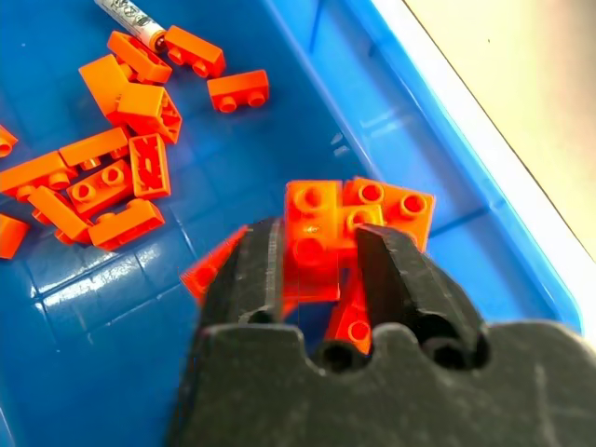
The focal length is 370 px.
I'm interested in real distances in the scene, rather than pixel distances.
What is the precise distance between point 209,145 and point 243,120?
2.2 centimetres

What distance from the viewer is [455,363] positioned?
0.06 metres

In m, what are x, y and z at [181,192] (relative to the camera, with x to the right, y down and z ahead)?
(-0.054, -0.015, 0.178)

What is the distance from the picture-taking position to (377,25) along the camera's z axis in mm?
155

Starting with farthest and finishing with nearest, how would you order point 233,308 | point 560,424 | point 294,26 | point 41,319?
point 294,26 → point 41,319 → point 233,308 → point 560,424

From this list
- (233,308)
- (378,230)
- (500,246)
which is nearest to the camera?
(233,308)

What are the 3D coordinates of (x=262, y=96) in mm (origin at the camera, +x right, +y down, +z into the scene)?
(-16, -65, 187)

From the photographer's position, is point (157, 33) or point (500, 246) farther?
point (157, 33)

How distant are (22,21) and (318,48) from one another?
0.529 ft

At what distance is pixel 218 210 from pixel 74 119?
0.09m

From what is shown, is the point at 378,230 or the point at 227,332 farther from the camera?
the point at 378,230

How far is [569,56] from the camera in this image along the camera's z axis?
21.6cm

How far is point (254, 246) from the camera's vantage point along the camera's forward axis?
8.8 centimetres

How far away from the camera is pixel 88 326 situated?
16.1 cm

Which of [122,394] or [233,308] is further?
[122,394]

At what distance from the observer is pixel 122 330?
161 mm

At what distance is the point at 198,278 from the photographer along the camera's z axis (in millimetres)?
121

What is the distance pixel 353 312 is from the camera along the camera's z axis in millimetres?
138

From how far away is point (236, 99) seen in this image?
7.37 inches

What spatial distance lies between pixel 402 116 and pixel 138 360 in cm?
15.5

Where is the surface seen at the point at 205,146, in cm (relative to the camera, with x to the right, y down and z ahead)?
(-4.4, -3.8, 18.4)

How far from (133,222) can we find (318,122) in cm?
10.3

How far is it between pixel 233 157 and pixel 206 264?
0.08 meters
